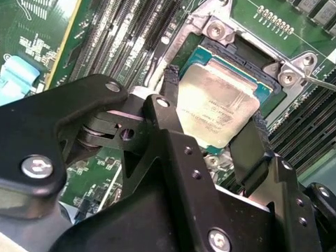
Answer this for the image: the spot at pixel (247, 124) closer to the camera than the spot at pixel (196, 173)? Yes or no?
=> no
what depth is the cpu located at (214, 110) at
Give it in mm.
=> 144 mm
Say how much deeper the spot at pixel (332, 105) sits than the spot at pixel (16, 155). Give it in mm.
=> 88 mm
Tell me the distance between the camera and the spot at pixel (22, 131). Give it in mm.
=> 70 mm
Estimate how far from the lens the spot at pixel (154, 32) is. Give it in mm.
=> 141 mm
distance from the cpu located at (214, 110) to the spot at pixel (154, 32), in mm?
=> 50 mm
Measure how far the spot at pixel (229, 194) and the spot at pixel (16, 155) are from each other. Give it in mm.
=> 64 mm
